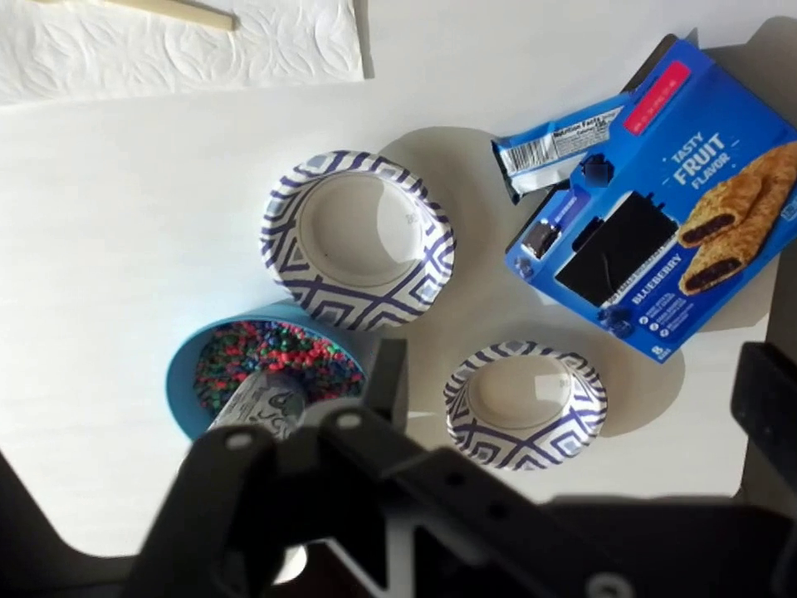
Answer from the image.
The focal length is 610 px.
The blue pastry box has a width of 19.6 cm.
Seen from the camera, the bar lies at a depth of 43.3 cm.
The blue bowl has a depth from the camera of 51.4 cm.
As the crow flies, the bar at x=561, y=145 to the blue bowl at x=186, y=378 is 35.9 cm.
